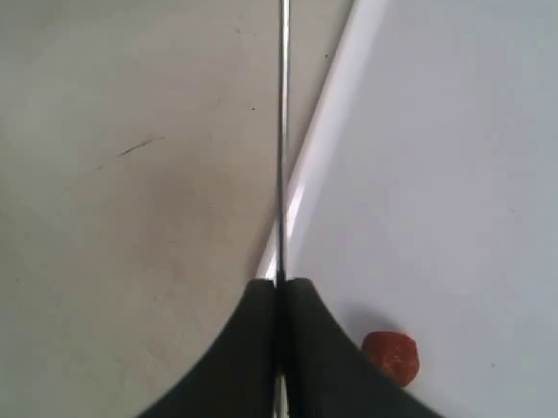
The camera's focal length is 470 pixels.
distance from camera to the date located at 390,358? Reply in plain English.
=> From where the picture was taken, the date located at 390,358 is about 21.3 cm away.
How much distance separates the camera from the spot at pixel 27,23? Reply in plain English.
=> The spot at pixel 27,23 has a depth from the camera of 66.3 cm.
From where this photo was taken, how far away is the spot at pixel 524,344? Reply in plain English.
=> From the lens, the spot at pixel 524,344 is about 19.8 cm away.
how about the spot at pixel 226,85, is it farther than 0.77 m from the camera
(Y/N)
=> N
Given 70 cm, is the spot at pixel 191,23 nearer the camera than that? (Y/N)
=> Y
